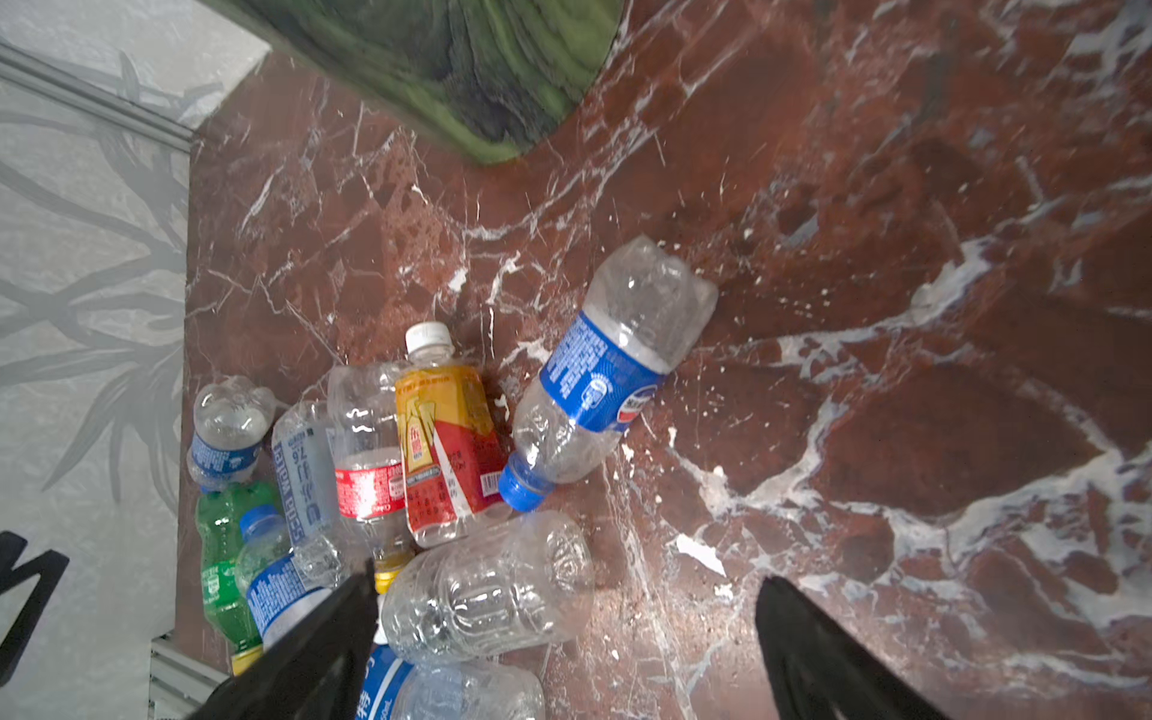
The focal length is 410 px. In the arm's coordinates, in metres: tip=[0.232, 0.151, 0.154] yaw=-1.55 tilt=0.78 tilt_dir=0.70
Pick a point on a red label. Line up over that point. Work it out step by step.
Red label: at (369, 491)
Where the gripper would land: (701, 491)
Gap right in the image ≈ -0.207 m
Gap up in the image ≈ -0.010 m
Image right, in the arm's axes = (cos(yaw), sin(yaw)) = (cos(-1.55), sin(-1.55)) = (0.021, -1.000)
Image up, in the arm's axes = (-sin(yaw), cos(yaw)) = (1.000, 0.021)
Move = gap right * image right + gap up * image up = -0.207 * (0.021, -1.000) + (-0.010) * (1.000, 0.021) = (-0.014, 0.207) m
Goal = tip + move = (0.232, 0.151) + (-0.014, 0.207) = (0.218, 0.358) m
Length of the move = sqrt((-0.014)^2 + 0.207^2) = 0.207 m
Lined up already (within 0.02 m)? 0.207 >= 0.02, so no
